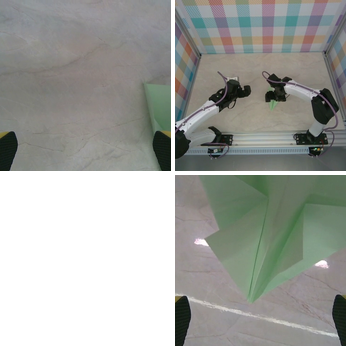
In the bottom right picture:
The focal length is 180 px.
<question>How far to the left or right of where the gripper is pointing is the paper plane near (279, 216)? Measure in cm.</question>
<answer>right by 1.3 centimetres</answer>
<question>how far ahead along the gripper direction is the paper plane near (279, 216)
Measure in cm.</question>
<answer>5.7 centimetres</answer>
